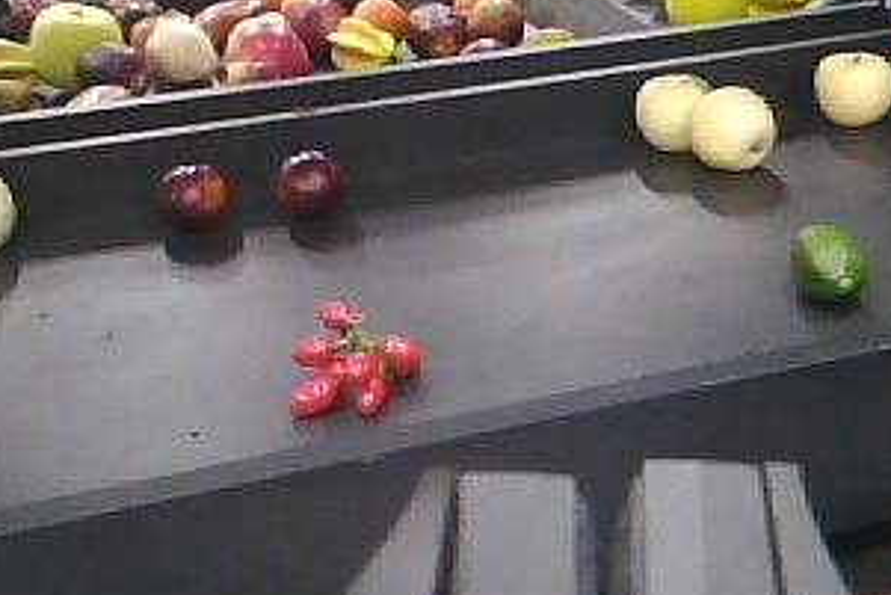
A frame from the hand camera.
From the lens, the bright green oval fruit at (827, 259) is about 1055 mm away.
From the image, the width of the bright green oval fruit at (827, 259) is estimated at 53 mm.
